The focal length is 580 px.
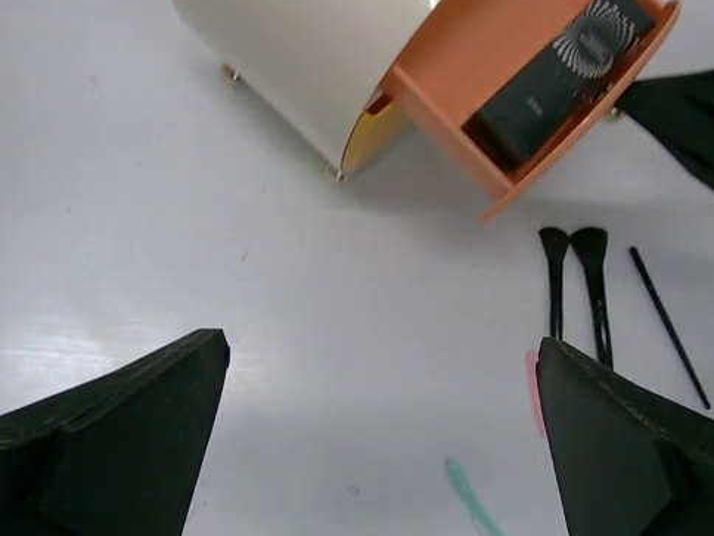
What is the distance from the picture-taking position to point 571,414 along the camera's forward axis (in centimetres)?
11.4

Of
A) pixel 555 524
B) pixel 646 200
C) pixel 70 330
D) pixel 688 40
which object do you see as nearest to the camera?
pixel 70 330

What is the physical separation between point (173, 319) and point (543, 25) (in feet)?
1.145

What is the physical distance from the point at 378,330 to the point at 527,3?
0.276m

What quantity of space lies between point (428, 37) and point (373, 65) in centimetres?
5.1

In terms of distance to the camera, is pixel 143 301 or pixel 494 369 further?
pixel 494 369

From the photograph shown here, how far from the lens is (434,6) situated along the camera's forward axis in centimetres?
30.7

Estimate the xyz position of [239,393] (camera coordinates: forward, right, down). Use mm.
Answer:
(470, -93, 101)

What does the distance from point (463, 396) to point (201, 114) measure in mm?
335

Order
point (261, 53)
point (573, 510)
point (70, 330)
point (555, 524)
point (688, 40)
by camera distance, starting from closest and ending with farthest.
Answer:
1. point (573, 510)
2. point (261, 53)
3. point (70, 330)
4. point (555, 524)
5. point (688, 40)

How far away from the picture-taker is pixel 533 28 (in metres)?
0.372

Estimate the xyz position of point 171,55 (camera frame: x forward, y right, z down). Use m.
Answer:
(0.521, -0.161, -0.185)

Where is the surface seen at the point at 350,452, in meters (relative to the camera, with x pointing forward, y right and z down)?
(0.475, -0.005, 0.152)

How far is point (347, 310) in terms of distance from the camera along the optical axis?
500 millimetres

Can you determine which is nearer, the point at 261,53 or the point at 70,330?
the point at 261,53

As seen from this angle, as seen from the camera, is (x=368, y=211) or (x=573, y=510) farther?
(x=368, y=211)

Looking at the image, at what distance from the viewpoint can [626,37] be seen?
1.134 feet

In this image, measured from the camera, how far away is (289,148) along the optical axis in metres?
0.523

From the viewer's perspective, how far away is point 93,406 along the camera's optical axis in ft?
0.314

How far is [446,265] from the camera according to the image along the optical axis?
526 mm

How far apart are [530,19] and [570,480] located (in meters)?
0.338

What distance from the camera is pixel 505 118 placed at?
32.9cm

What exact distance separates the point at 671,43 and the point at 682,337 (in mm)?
337
